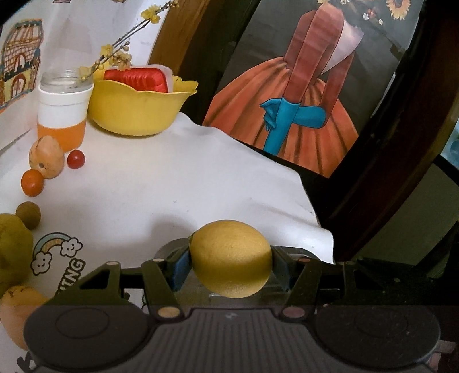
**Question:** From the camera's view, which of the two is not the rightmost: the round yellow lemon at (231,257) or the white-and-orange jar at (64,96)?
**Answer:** the white-and-orange jar

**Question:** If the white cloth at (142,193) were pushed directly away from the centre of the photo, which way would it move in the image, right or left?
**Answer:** left

